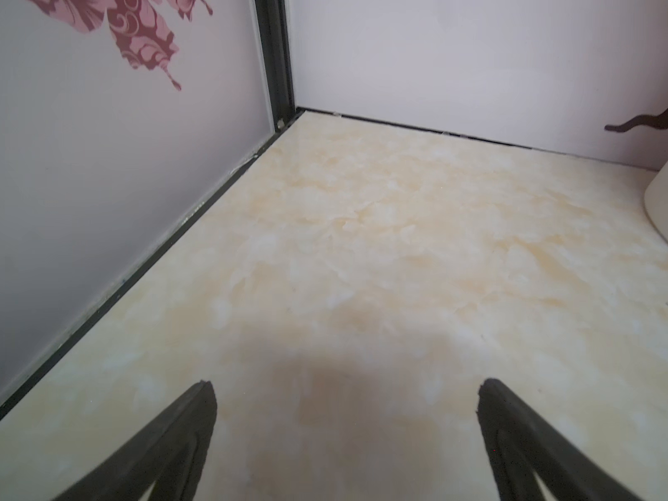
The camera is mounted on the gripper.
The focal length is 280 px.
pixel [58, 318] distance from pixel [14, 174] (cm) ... 11.0
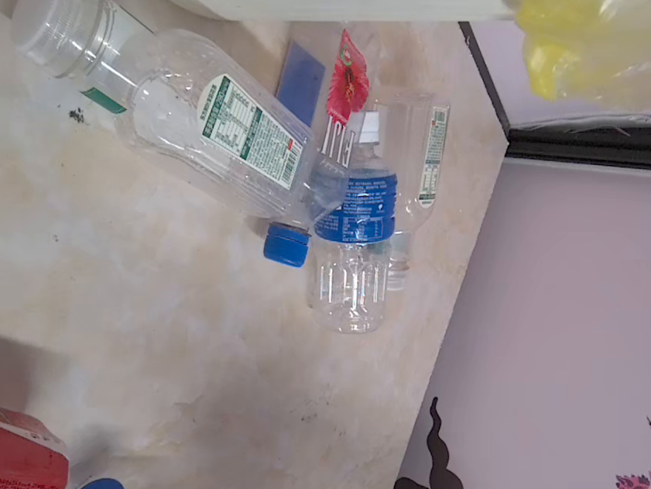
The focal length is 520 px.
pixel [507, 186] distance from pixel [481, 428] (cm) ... 33.6
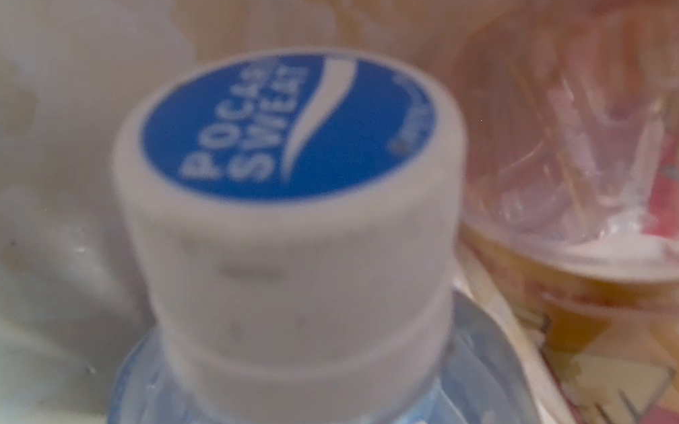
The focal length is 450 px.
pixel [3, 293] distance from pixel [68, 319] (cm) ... 1.1
